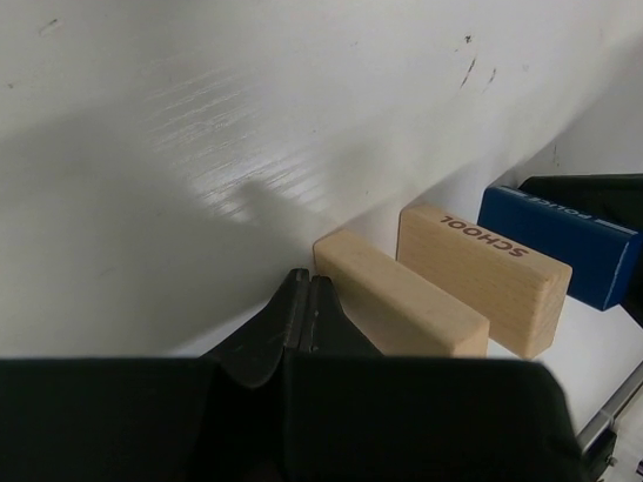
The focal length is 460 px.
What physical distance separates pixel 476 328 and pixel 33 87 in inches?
4.39

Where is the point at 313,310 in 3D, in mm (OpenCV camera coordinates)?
(-2, 16, 109)

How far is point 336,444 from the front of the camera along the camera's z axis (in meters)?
0.03

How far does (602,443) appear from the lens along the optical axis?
19.23 inches

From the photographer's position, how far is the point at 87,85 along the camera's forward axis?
0.317 feet

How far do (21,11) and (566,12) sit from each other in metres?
0.19

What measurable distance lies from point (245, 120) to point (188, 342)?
0.07 metres

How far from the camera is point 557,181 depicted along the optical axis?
195mm

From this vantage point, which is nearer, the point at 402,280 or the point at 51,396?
the point at 51,396

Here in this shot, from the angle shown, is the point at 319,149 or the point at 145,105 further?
the point at 319,149

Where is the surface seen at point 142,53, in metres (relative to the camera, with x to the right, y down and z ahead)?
(-0.039, -0.041, 0.100)

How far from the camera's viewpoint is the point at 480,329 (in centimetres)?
11.5

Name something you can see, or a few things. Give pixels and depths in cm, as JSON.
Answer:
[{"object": "pale block", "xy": [393, 299], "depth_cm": 12.5}]

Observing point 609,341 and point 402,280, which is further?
point 609,341

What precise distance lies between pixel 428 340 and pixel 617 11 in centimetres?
19.2

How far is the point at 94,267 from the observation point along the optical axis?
0.11 meters

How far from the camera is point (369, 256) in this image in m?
0.14

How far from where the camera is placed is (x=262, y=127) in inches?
4.89
